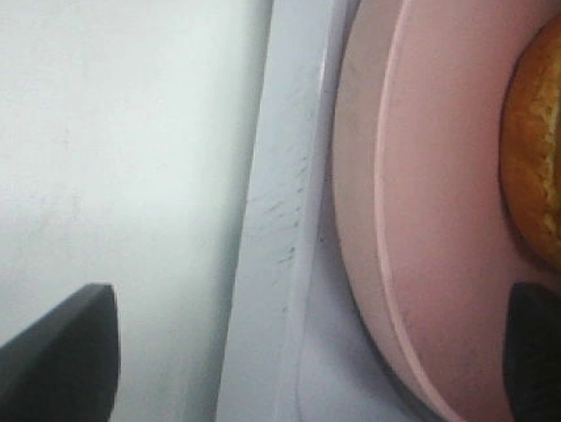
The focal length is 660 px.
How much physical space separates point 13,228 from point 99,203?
0.025 meters

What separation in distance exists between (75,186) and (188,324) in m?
0.062

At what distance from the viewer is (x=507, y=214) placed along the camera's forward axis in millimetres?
256

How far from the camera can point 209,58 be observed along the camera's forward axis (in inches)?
8.57

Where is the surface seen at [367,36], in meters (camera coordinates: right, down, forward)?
(0.023, -0.046, 0.168)

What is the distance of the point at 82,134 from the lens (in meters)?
0.196

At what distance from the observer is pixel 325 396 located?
0.215m

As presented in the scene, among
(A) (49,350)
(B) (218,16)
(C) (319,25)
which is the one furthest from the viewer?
(B) (218,16)

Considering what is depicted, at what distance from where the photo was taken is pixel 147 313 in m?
0.218

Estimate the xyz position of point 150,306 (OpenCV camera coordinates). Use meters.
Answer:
(-0.042, 0.031, 0.219)

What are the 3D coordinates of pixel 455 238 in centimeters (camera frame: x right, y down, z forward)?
(6.4, 1.0, 23.7)

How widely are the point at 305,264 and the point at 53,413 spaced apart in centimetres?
10.2

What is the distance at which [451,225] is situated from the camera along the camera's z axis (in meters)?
0.236

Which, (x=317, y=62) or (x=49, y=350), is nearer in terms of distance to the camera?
(x=49, y=350)

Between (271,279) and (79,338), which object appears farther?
(271,279)

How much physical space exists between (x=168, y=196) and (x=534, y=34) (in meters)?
0.156

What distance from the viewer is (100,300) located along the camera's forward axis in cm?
11.0

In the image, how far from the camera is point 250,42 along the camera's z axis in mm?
226

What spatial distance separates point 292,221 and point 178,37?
0.237 feet

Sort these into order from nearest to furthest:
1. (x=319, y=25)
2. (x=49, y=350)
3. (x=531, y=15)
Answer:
1. (x=49, y=350)
2. (x=319, y=25)
3. (x=531, y=15)

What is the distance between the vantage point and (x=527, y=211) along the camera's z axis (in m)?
0.241

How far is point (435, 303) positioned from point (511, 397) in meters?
0.113
